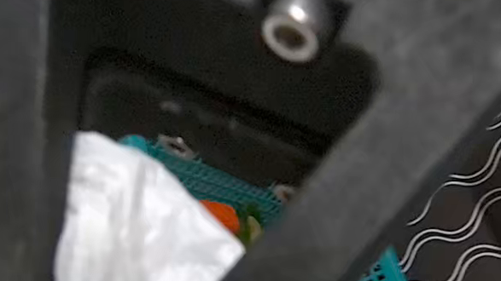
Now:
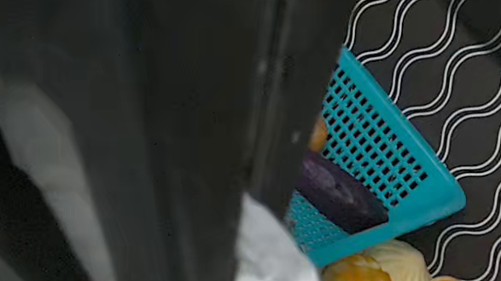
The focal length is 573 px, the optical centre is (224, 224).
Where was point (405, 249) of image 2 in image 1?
out of view
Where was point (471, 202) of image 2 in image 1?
out of view
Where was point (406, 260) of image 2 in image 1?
out of view
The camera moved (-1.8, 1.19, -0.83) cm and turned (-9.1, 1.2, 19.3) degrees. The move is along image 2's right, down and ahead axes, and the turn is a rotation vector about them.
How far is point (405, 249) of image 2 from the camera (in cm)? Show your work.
Same point in image 1: out of view, so can't triangulate
Depth by eye ≈ 58.8 cm
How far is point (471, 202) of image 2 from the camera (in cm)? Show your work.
Same point in image 1: out of view, so can't triangulate
Depth by eye ≈ 60.3 cm
